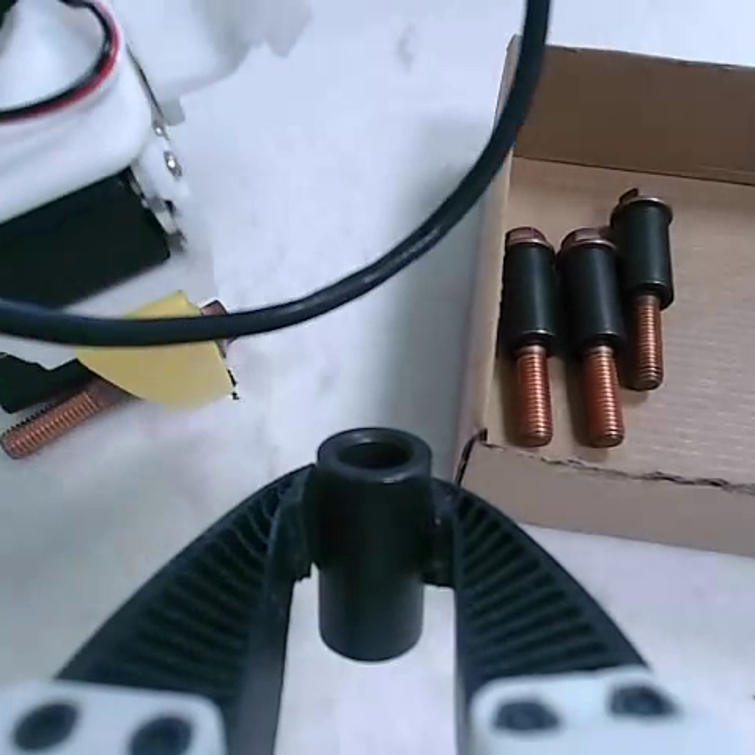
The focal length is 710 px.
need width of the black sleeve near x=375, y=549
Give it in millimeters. 21mm
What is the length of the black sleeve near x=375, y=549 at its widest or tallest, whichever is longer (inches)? It measures roughly 1.7in.
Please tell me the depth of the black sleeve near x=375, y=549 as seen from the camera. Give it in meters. About 0.119m.
